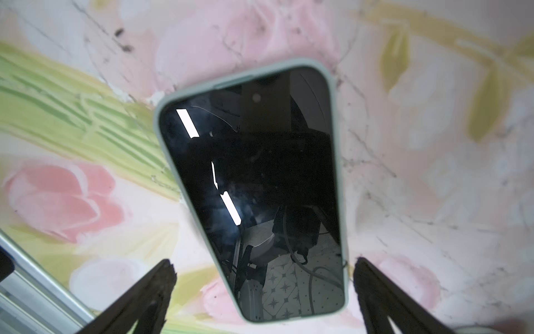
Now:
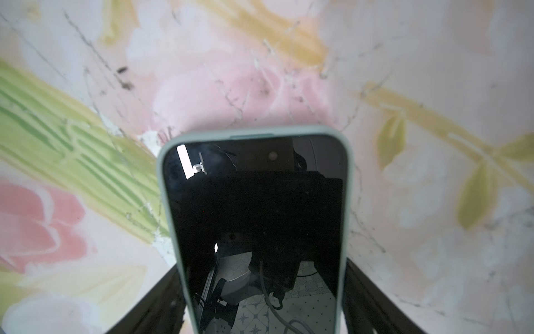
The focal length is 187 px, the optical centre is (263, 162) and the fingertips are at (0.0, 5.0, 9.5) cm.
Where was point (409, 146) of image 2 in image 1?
[414, 62]
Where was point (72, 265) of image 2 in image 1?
[115, 230]
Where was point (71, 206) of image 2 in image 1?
[102, 178]
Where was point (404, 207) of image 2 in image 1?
[413, 128]
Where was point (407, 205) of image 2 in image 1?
[415, 126]
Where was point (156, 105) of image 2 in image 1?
[158, 64]
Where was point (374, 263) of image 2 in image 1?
[386, 189]
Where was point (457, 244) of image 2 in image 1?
[468, 158]
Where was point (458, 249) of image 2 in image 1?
[469, 163]
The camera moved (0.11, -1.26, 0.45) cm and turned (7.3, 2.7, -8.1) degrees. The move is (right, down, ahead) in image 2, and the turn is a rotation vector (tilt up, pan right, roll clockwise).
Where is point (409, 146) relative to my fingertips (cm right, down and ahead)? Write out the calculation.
Same point in image 1: (414, 62)
Lens distortion: small, but non-square pixels can throw off triangulation
Estimated depth ≈ 7.5 cm
Right of the camera = (x − centre x) × depth ÷ focal length = (409 − 263) × 7.5 ÷ 187 = 5.9 cm
Down from the camera = (y − centre y) × depth ÷ focal length = (146 − 162) × 7.5 ÷ 187 = -0.6 cm
From the fingertips = (right, down, depth) − fingertips = (5.9, -0.6, 7.5) − (0.0, 5.0, 9.5) = (5.9, -5.6, -2.0) cm
Would the fingertips close on that exact spot? no
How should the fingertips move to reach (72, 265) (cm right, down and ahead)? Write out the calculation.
Same point in image 1: (115, 230)
Lens distortion: small
With the camera's turn undone = (115, 230) rotated by (-7.3, -2.7, 8.1) degrees = (81, 237)
Parallax in y = 237 − 265 = -28 px
Pixels from centre = 237 − 162 = 75 px
Depth = (focal length × move down − pixels from centre × move ahead) ÷ parallax = (187 × (-1.26) − 75 × 0.45) ÷ (-28) = (-235.62 − 33.75) ÷ (-28) = -269.37 ÷ (-28) = 9.6 cm
Right of the camera ≈ -9.9 cm
Down from the camera ≈ 5.0 cm
From the fingertips = (right, down, depth) − fingertips = (-9.9, 5.0, 9.6) − (0.0, 5.0, 9.5) = (-9.9, 0.0, 0.1) cm
Would the fingertips close on that exact spot? no
